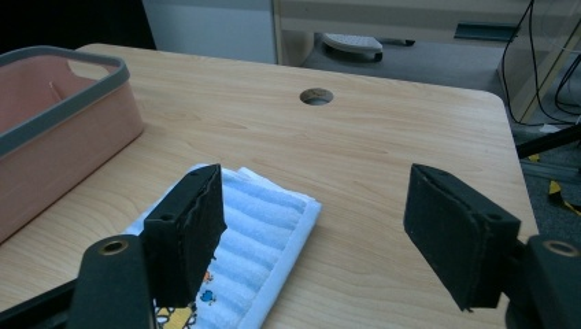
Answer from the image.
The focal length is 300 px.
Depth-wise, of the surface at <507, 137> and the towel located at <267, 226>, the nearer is the towel located at <267, 226>.
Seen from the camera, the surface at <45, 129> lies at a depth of 270 millimeters.
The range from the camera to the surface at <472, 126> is 367 millimeters.
